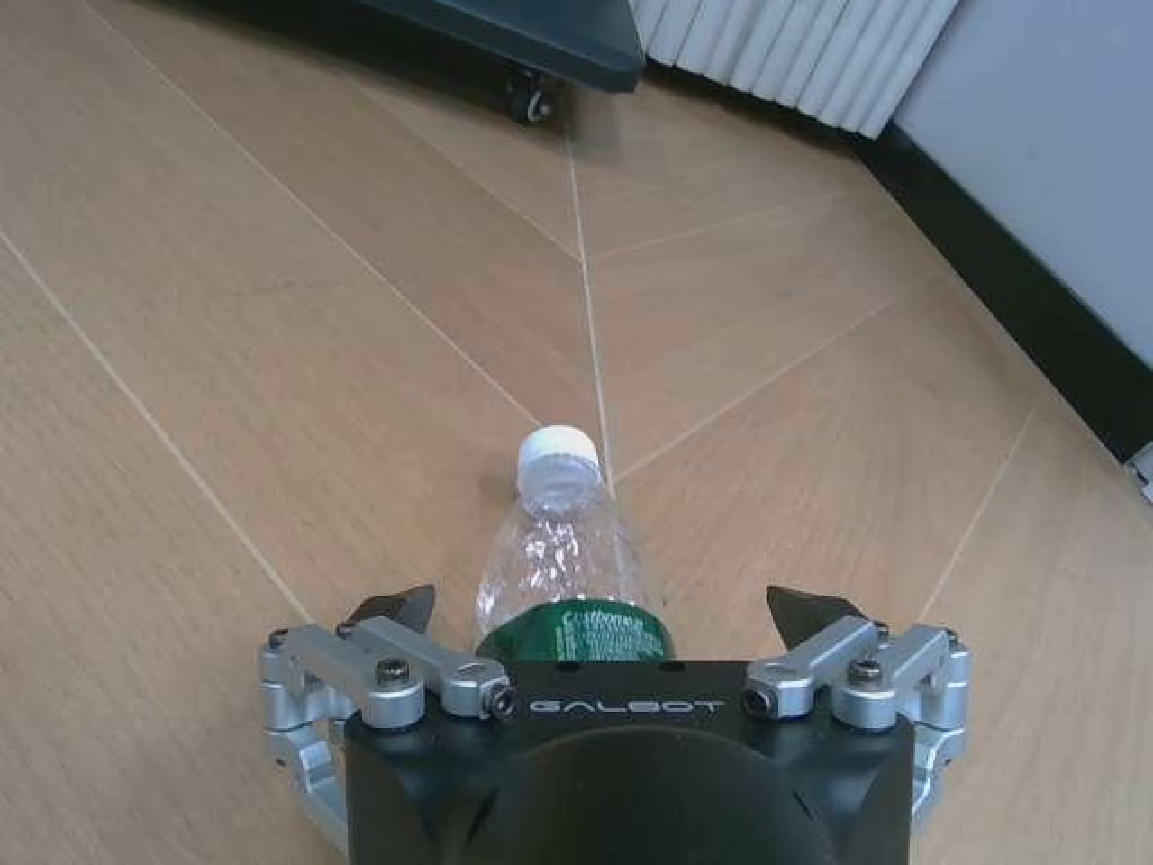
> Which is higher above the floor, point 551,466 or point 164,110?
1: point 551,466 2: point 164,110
1
